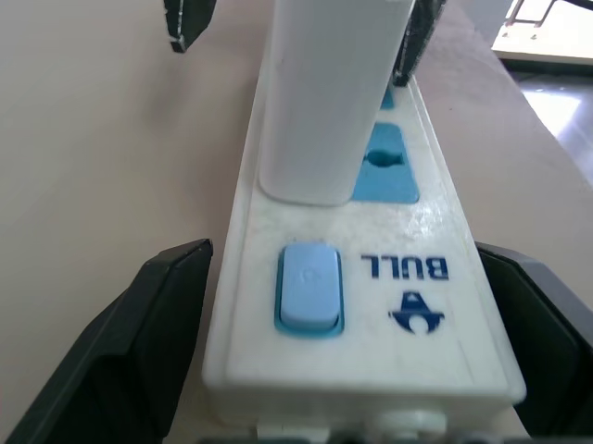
**Question:** Less than 3 inches between the lens and the spot at pixel 447,108? (yes/no)
**Answer:** No

**Question:** Less than 5.3 inches between the lens and the spot at pixel 250,306? (yes/no)
**Answer:** Yes

**Question:** Less than 7 inches between the lens and the spot at pixel 337,166? (yes/no)
**Answer:** Yes

